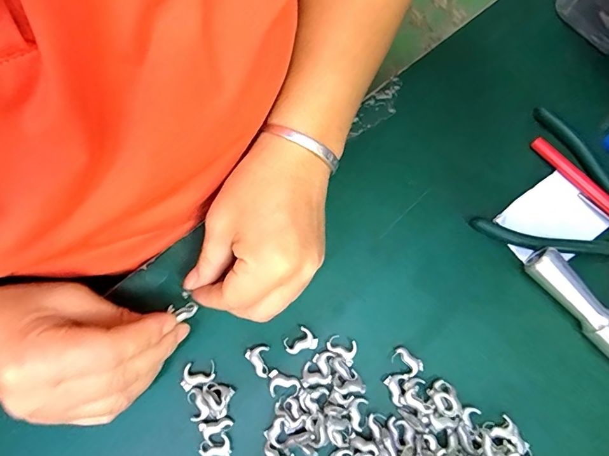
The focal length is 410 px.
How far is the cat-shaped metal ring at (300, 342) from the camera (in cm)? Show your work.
Edges: (288, 353), (312, 333)
True span: about 2.1 cm
Span in pixels = sqrt((312 - 288)^2 + (353 - 333)^2) = 31 px
Depth = focal length * true span / span in pixels = 410 * 2.1 / 31 = 27.8 cm
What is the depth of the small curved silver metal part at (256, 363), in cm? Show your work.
Edges: (262, 344), (262, 378)
True span: about 2.2 cm
Span in pixels = 378 - 344 = 34 px
Depth = focal length * true span / span in pixels = 410 * 2.2 / 34 = 26.5 cm
